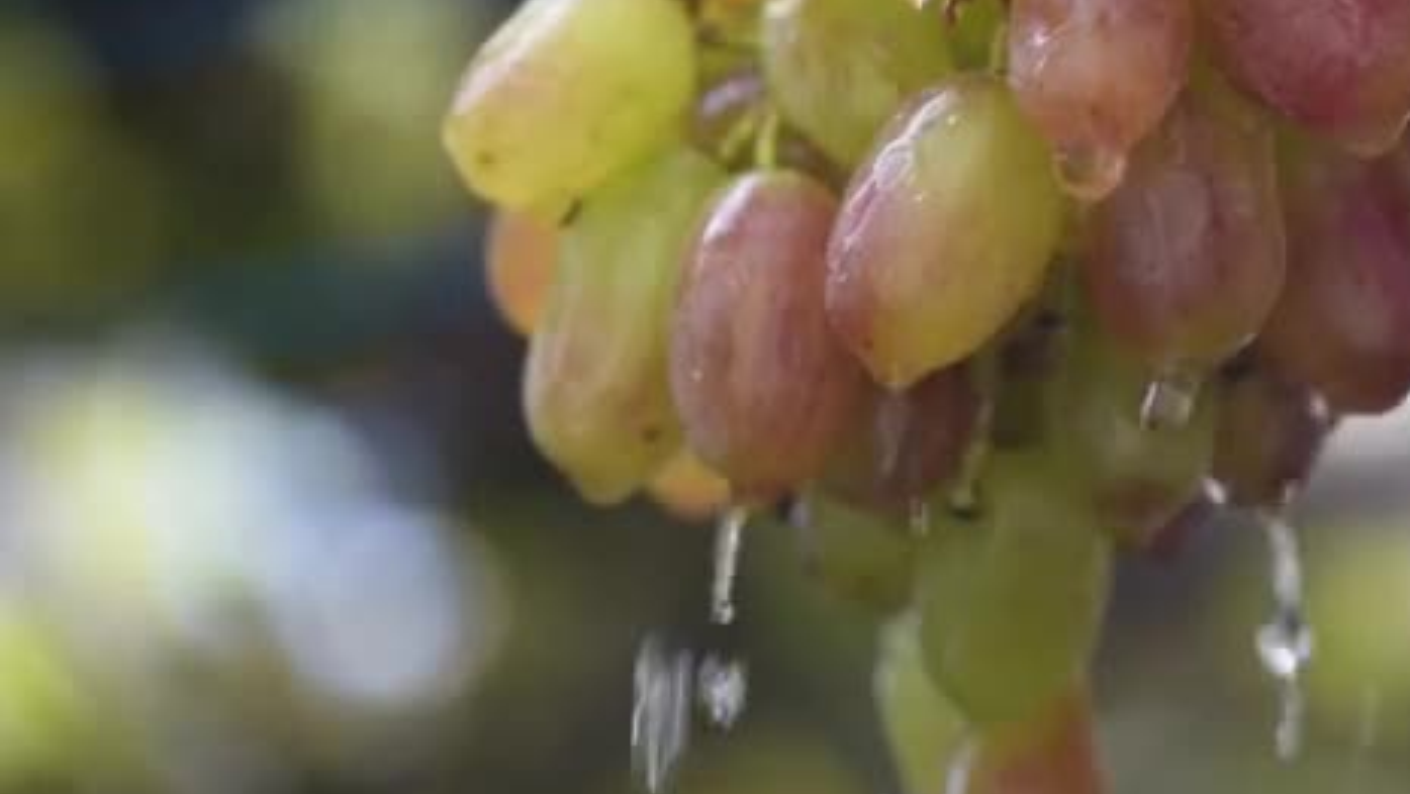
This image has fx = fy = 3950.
> Before I go further, how long is the grape seen at (617,328)?
[A] 17 mm [B] 30 mm [C] 6 mm [D] 10 mm
B
> What depth would a depth sensor at the camera report for the grape seen at (617,328)?
[A] 582 mm [B] 346 mm
B
